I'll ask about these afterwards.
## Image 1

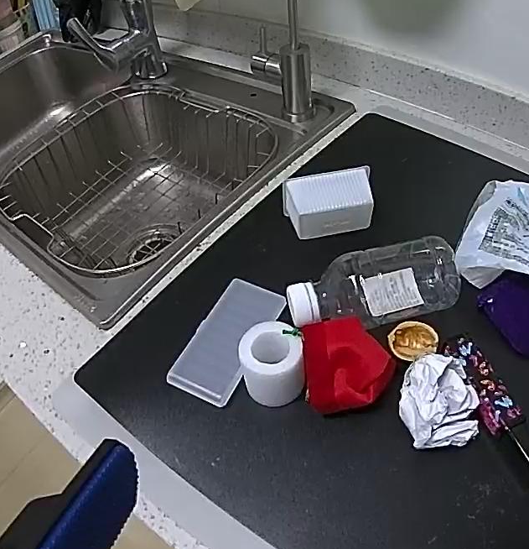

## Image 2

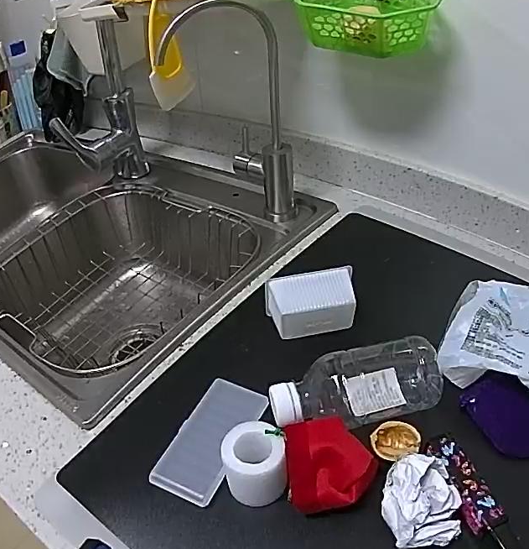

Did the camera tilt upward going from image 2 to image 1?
no

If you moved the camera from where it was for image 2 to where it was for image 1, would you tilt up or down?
down

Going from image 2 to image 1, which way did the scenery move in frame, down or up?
up

